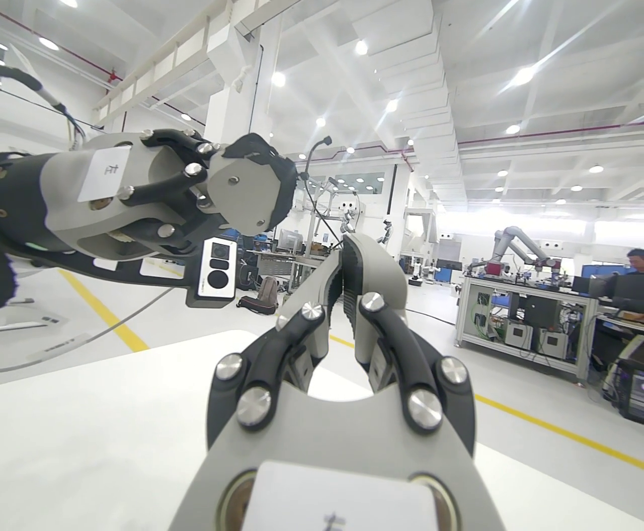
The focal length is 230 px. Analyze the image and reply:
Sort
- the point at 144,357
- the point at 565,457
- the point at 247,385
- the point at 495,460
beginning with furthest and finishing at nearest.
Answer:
the point at 565,457 → the point at 144,357 → the point at 495,460 → the point at 247,385

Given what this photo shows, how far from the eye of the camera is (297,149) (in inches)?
260.03

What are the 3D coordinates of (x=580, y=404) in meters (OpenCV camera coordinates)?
(2.083, 1.355, 1.947)

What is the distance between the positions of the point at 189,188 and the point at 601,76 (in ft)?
18.113

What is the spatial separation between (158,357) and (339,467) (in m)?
0.700

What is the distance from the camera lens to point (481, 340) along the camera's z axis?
9.255 ft

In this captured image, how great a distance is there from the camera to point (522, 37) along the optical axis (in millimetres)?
2990

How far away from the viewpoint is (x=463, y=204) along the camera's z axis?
6.551 m

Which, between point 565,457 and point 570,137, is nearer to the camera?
point 565,457

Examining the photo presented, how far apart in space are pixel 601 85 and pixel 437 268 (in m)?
4.587

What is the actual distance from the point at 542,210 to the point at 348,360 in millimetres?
6523

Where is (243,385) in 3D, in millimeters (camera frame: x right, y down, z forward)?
(-29, 40, 66)

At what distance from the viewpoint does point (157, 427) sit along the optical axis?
0.364 m

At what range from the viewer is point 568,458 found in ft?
4.359

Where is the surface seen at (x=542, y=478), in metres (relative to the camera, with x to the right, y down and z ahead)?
(0.335, 0.384, 0.371)

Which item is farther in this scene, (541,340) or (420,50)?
(420,50)

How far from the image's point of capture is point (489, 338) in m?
2.866

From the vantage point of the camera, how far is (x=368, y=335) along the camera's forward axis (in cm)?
8.6

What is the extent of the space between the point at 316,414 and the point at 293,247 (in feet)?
15.456

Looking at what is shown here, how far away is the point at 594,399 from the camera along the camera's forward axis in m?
2.060

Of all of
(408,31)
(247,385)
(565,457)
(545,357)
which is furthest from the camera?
(408,31)

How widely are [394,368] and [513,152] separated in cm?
641.9
